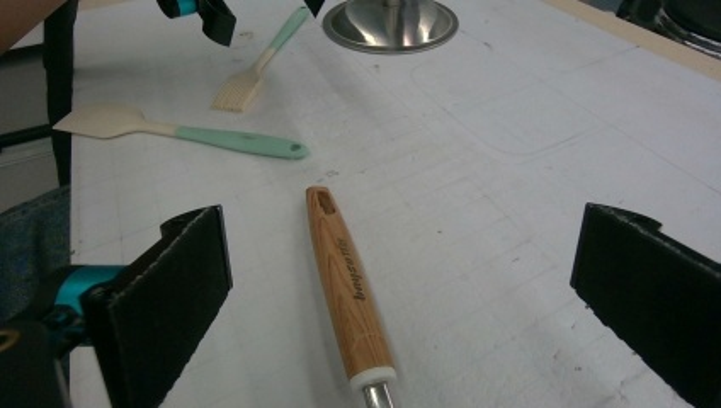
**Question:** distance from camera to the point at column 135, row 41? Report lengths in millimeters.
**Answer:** approximately 391 millimeters

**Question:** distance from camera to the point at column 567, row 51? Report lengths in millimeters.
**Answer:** approximately 358 millimeters

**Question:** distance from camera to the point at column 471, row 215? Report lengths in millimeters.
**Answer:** approximately 227 millimeters

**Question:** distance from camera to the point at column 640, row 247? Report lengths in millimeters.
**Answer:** approximately 69 millimeters

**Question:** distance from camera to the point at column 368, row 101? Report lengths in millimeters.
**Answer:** approximately 309 millimeters

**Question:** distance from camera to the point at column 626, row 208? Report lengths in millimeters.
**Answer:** approximately 228 millimeters

